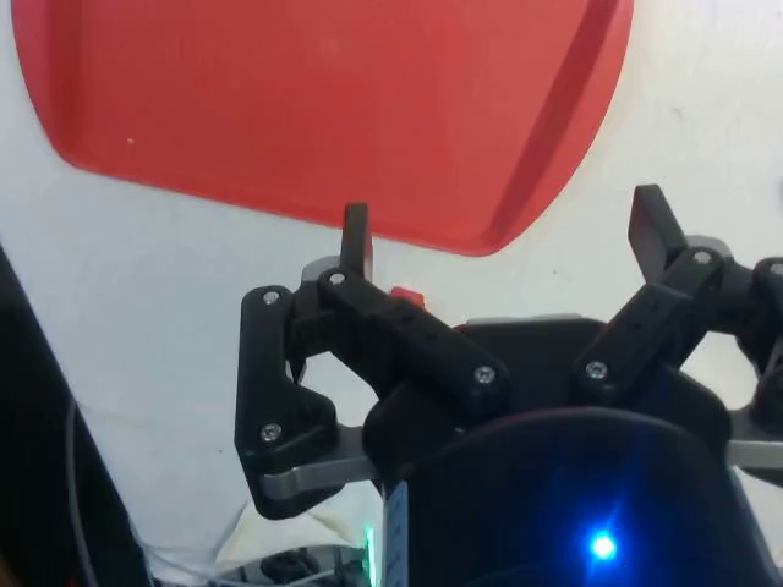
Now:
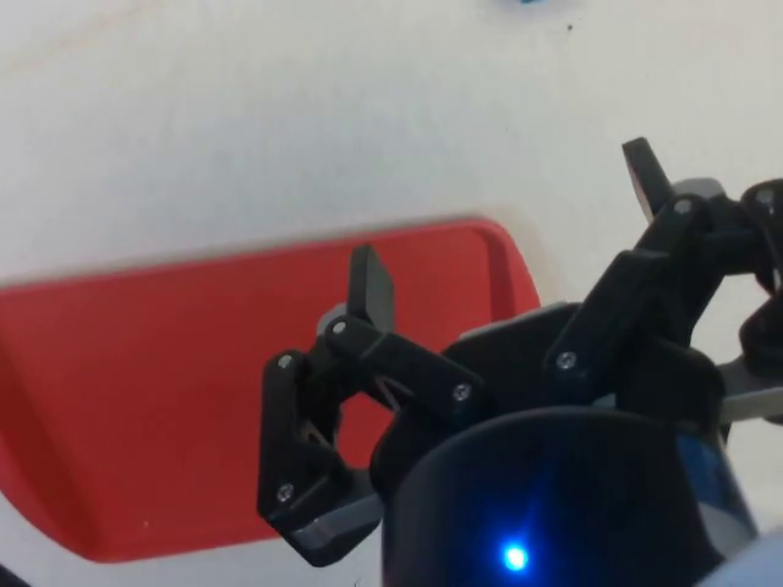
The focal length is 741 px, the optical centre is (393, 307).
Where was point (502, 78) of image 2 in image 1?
out of view
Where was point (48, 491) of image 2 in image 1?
[57, 44]
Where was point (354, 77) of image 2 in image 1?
out of view
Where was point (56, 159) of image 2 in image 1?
out of view
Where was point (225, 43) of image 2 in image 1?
out of view
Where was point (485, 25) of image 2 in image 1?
out of view
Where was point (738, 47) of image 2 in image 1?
out of view
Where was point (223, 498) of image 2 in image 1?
[222, 147]
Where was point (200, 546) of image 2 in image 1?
[176, 191]
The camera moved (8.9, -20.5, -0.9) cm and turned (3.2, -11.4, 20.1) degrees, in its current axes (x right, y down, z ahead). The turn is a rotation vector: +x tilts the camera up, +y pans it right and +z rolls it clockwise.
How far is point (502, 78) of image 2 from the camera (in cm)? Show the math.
Match in image 1: out of view, so can't triangulate
Depth ≈ 42.1 cm
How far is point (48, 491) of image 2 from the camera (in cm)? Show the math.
Match in image 1: (57, 44)
Lens distortion: small
Without the rotation = (57, 44) rotated by (-3.2, 11.4, -20.1) degrees = (167, 201)
Shift in y = 201 - 491 = -290 px
Pixels from centre = 201 - 307 = -106 px
Depth = (focal length × move down - pixels from centre × move ahead) / shift = (741 × (-20.5) - (-106) × (-0.9)) / (-290) = (-15190.5 - 95.4) / (-290) = -15285.9 / (-290) = 52.7 cm
